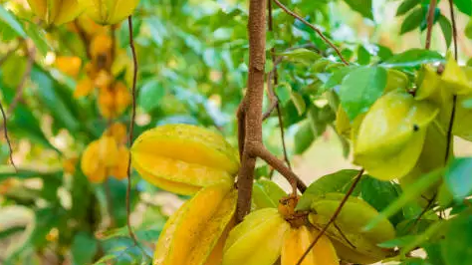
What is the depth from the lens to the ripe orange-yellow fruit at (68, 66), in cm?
191.6
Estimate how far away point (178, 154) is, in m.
0.768
